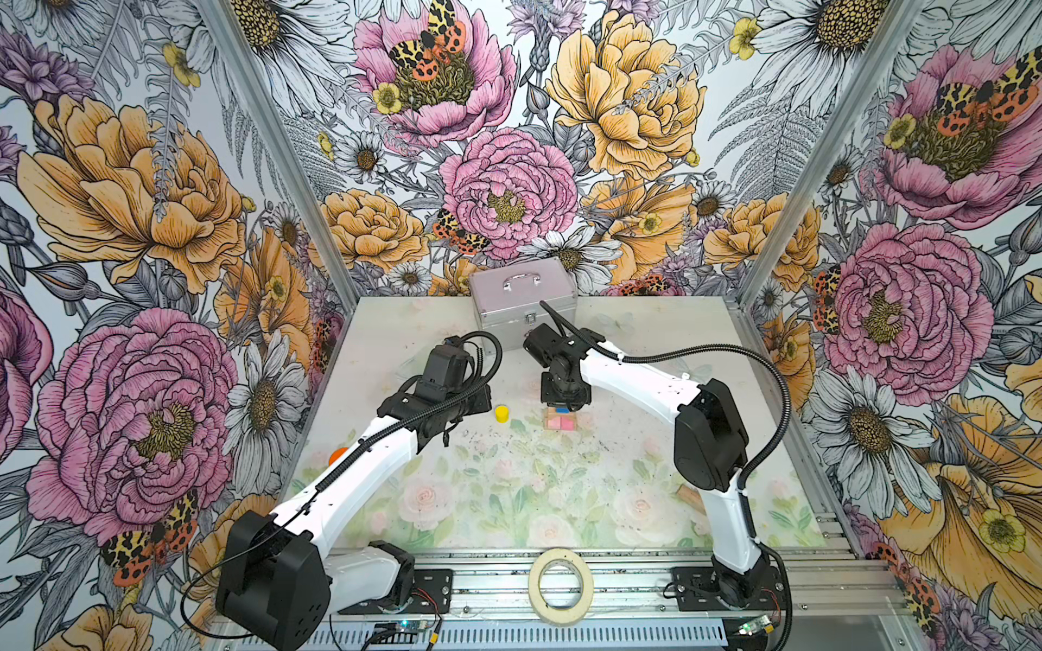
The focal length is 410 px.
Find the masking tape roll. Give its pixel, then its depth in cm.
(580, 609), 70.8 cm
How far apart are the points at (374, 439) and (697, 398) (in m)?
0.421
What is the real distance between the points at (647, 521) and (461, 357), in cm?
52.3
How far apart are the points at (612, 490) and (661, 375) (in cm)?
39.6
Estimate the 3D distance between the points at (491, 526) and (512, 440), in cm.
19.1
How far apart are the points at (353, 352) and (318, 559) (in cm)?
76.1
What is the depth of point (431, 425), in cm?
57.9
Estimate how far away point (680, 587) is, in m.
0.759
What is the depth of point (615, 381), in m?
0.616
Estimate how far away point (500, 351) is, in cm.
66.5
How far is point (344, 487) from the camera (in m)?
0.469
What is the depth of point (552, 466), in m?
0.909
